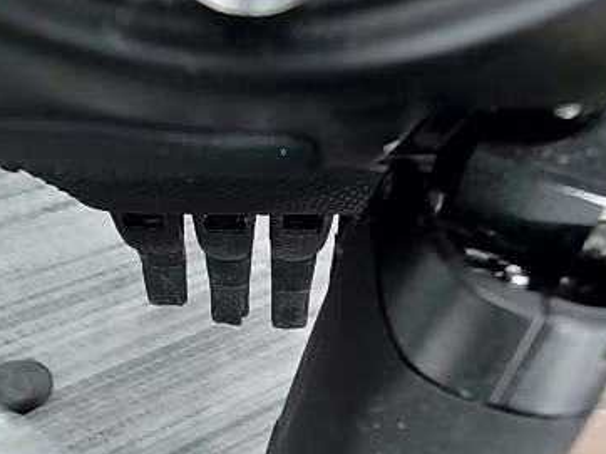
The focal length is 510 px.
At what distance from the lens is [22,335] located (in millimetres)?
561

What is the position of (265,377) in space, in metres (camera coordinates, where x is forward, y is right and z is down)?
(0.671, -0.051, 0.206)

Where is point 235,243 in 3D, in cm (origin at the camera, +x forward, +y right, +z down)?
(14.2, -1.9, 0.5)

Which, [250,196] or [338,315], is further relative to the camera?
[250,196]

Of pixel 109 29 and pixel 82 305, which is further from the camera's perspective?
pixel 82 305

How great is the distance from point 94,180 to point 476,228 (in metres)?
0.057

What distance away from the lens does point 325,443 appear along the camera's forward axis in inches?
2.41

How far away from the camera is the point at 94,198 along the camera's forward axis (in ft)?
0.314

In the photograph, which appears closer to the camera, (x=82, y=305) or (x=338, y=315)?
(x=338, y=315)

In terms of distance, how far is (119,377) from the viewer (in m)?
0.592

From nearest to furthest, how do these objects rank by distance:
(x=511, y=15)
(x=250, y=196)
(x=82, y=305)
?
(x=511, y=15), (x=250, y=196), (x=82, y=305)

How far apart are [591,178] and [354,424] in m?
0.037

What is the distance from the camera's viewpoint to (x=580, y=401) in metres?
0.053

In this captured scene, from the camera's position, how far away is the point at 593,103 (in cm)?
5.4

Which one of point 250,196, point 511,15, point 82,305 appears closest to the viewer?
point 511,15

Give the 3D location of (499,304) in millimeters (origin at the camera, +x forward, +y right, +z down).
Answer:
(49, 19, 7)

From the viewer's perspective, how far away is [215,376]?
2.108 feet

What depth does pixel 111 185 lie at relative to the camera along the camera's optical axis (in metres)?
0.086

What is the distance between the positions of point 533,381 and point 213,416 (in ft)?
2.089

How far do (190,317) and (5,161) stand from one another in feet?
1.996

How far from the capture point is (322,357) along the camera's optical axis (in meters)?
0.063

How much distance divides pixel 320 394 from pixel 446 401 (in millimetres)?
16

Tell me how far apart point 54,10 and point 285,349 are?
675 mm
